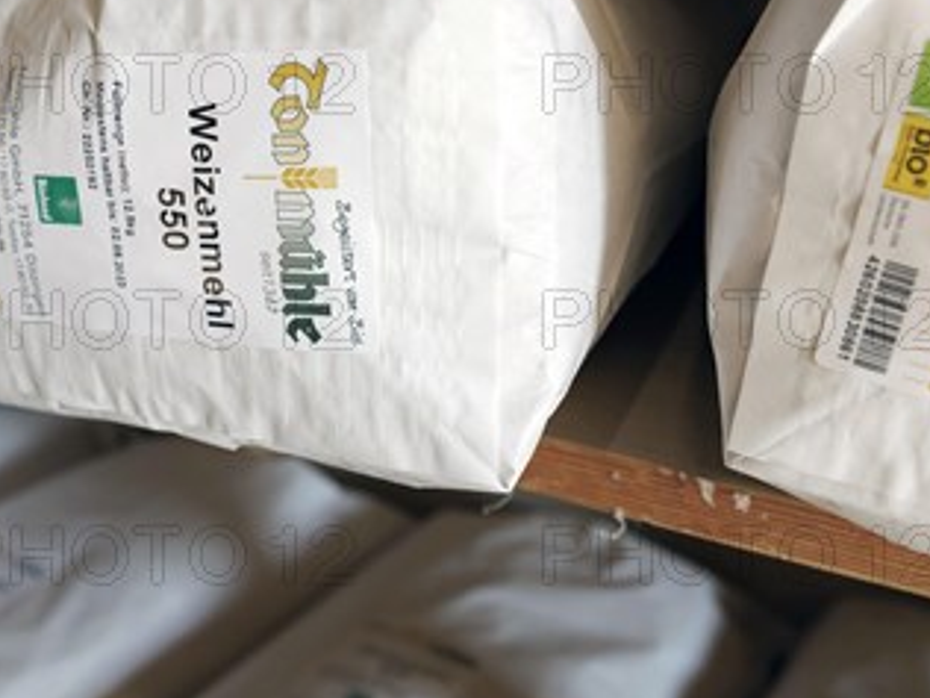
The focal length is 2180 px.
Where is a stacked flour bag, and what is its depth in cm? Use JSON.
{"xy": [269, 160], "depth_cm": 64.8}
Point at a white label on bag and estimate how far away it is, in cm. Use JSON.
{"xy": [151, 192], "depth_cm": 66.8}
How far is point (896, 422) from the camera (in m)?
0.620
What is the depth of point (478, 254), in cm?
63.9
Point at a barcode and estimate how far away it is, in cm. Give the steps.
Location: (884, 316)
Edges: (869, 369), (902, 263)
Span in the image = √((902 − 869)² + (369 − 263)²) = 111 px
True span ≈ 3.1 cm
Depth = focal length × true span ÷ span in the image = 2180 × 3.1 ÷ 111 = 60.9 cm
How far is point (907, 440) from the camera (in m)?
0.619
